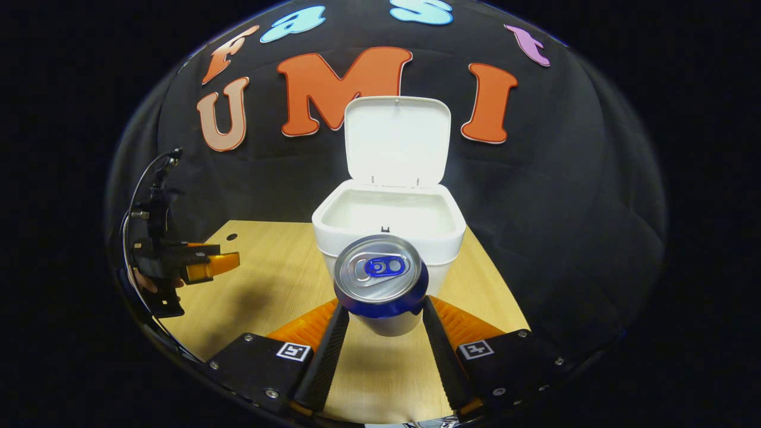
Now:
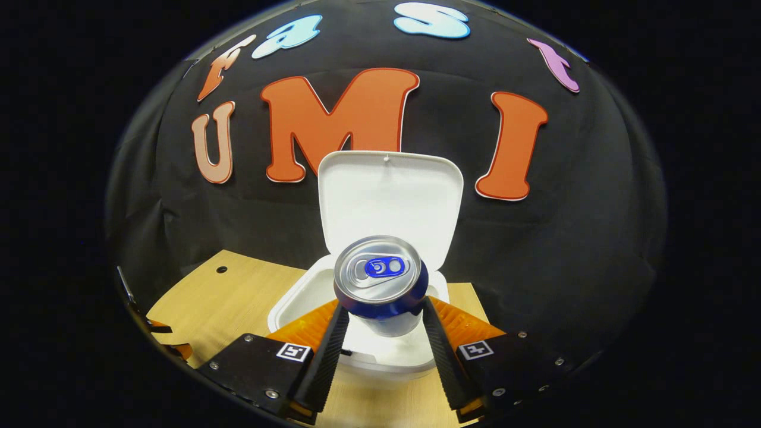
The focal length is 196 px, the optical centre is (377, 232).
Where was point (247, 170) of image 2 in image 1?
[260, 133]
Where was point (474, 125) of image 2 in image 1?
[457, 87]
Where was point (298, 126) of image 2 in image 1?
[313, 90]
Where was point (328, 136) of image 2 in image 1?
[340, 96]
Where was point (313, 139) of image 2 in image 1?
[327, 99]
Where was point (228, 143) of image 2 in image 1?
[241, 112]
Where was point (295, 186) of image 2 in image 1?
[309, 138]
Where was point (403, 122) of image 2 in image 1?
[401, 84]
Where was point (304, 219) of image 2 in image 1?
[318, 167]
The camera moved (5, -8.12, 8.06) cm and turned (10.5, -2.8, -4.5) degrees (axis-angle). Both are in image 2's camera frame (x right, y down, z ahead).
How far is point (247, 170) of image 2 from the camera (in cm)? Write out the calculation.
Same point in image 1: (260, 133)
Lens distortion: too large to triangulate
Depth by eye ≈ 39.0 cm
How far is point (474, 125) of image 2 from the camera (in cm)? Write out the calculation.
Same point in image 1: (457, 87)
Lens distortion: too large to triangulate
Depth by eye ≈ 25.8 cm
